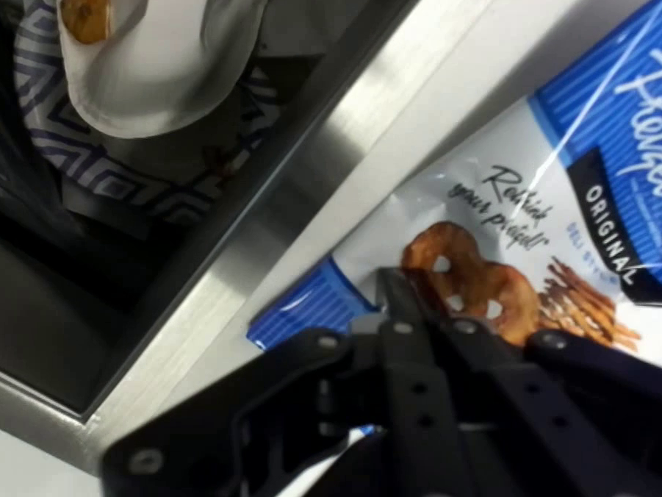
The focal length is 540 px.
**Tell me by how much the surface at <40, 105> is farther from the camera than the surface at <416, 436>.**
0.234m

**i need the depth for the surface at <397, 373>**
0.102m

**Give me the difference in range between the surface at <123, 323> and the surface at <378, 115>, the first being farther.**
0.082m

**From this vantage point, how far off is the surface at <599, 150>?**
0.156m

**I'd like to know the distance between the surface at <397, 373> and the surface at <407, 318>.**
0.031m

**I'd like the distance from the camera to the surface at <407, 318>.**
0.133m

